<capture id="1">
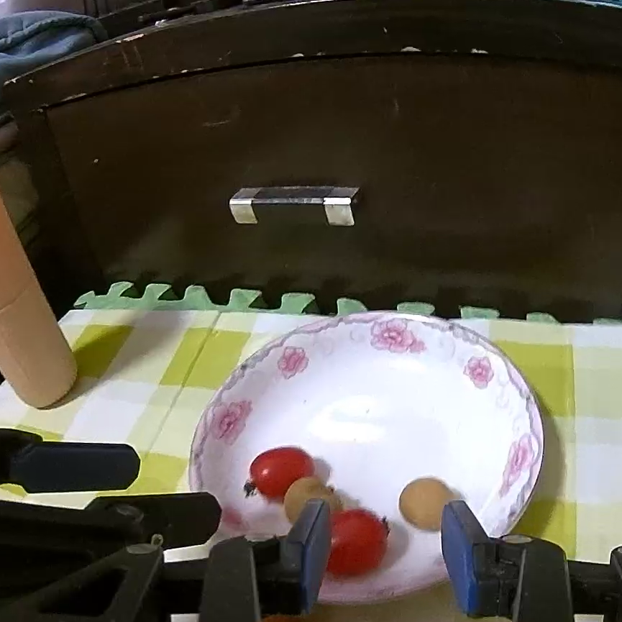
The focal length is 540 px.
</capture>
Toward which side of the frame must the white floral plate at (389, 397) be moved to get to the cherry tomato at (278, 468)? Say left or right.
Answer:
left
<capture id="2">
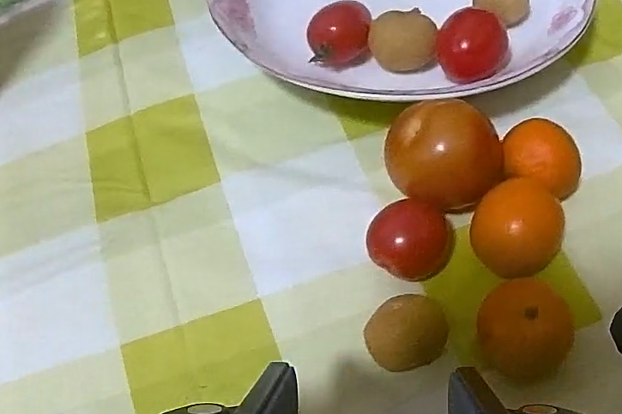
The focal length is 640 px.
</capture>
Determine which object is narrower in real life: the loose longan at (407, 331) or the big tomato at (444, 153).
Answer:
the loose longan
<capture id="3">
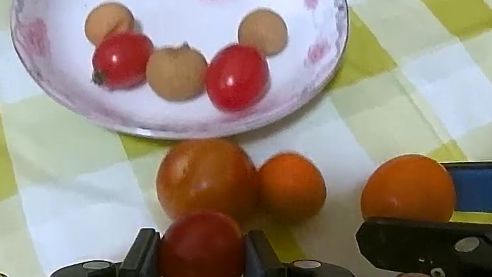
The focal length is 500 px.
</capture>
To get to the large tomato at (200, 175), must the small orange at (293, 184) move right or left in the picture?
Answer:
left
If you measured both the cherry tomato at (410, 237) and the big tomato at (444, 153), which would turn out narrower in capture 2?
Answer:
the cherry tomato
